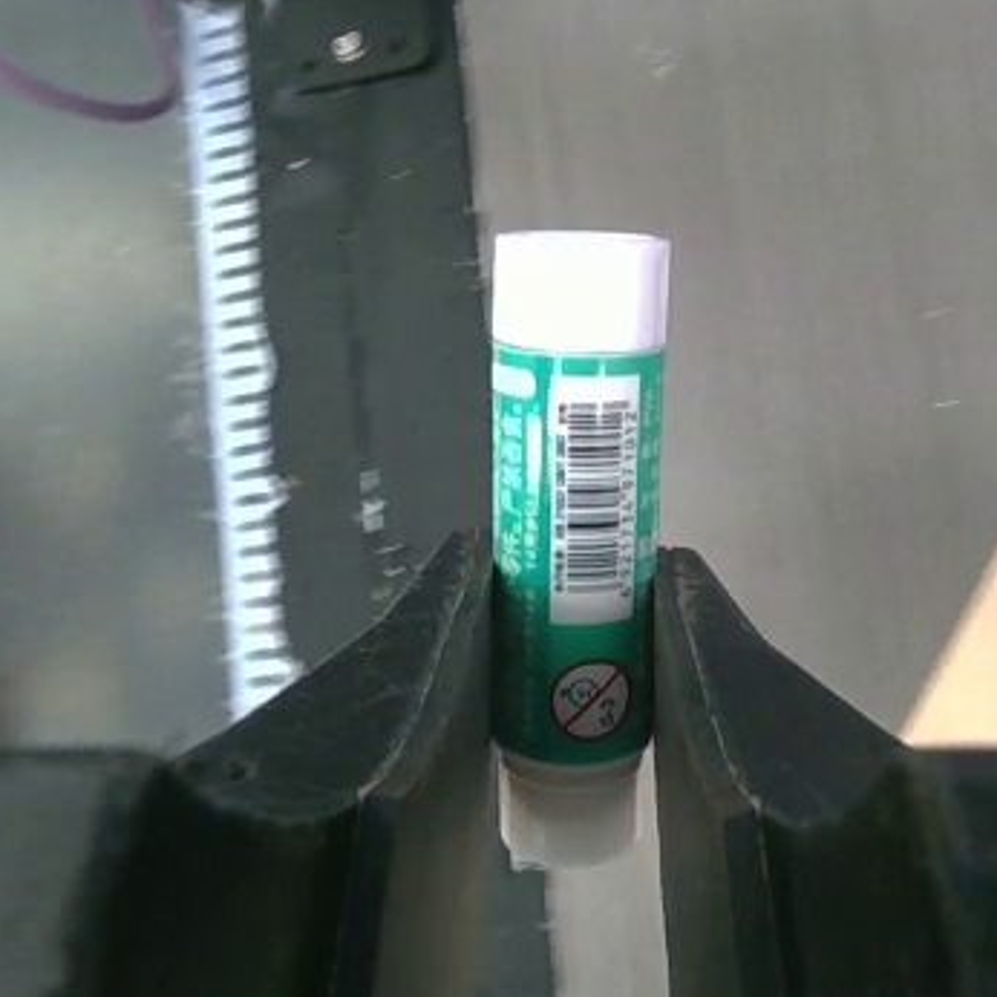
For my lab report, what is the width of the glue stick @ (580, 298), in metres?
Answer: 0.017 metres
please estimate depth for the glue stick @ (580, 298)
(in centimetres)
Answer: 11.6 centimetres
